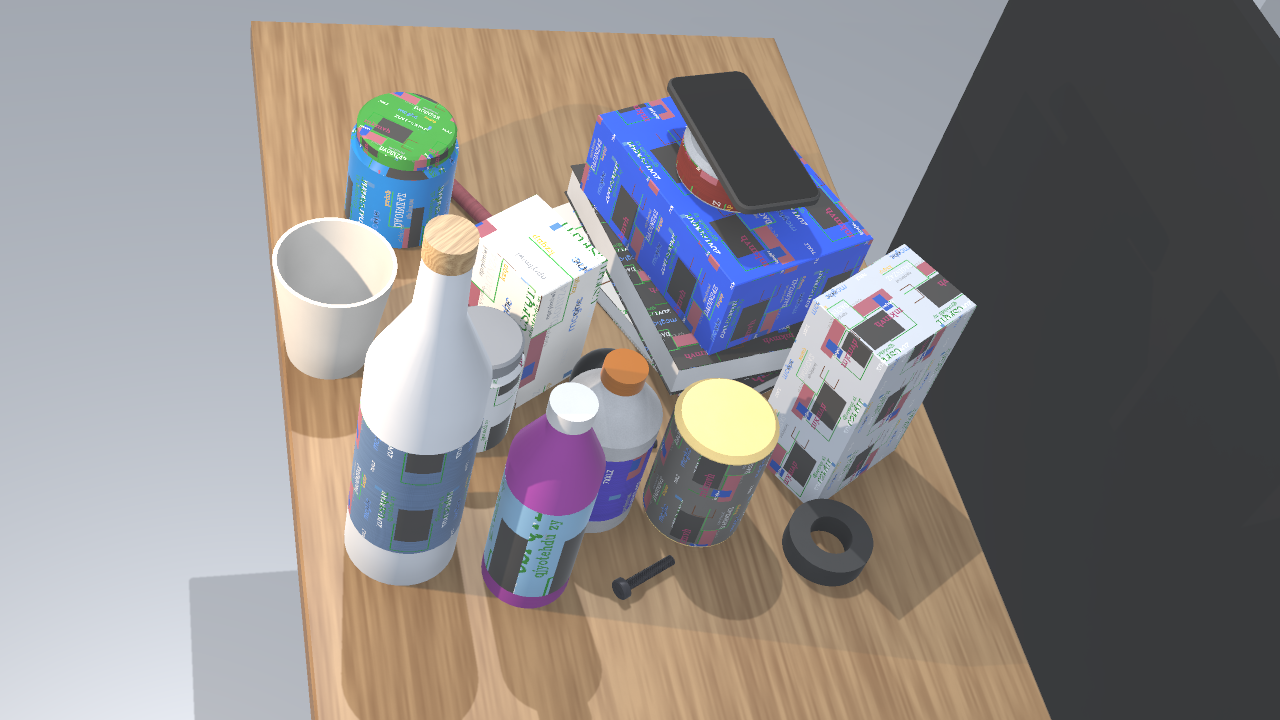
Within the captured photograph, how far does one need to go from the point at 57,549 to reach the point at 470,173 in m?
0.94

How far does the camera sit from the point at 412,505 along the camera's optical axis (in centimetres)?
95.1

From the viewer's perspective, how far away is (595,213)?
1.23 metres

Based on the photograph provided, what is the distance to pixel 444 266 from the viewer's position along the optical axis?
32.27 inches

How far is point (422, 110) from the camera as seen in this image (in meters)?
1.18

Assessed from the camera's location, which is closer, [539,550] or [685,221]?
[539,550]

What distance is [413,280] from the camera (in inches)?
47.22

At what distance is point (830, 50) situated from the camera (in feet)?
9.56

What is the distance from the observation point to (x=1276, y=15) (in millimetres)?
3345

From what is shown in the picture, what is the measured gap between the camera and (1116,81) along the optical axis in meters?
1.38

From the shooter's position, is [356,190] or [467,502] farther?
[356,190]

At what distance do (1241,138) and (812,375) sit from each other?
0.43 m

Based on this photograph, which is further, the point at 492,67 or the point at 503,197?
the point at 492,67

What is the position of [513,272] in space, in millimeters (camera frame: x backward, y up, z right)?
(-1054, 61, -88)

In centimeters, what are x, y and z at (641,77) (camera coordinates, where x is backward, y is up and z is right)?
(-142.0, 26.4, 0.1)

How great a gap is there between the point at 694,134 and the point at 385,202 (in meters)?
0.24

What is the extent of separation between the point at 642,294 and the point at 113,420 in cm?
112.6
